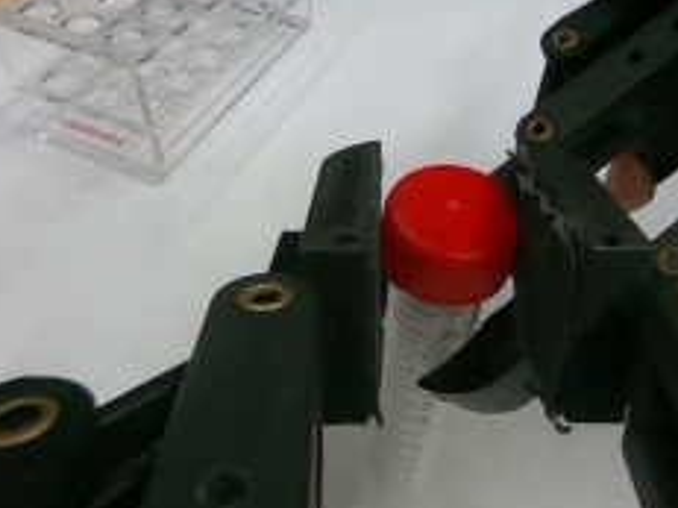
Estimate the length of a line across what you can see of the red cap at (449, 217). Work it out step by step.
True span ≈ 2.3 cm
Endpoints: (449, 165), (449, 303)
Apparent span = 303 − 165 = 138 px
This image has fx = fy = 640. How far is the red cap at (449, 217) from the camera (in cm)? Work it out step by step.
Depth = focal length × true span ÷ apparent span = 640 × 2.3 ÷ 138 = 10.7 cm
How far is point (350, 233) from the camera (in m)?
0.08
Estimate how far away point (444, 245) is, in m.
0.10
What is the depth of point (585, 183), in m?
0.09
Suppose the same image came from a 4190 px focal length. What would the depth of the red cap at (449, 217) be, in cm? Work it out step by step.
Depth = focal length × true span ÷ apparent span = 4190 × 2.3 ÷ 138 = 69.8 cm
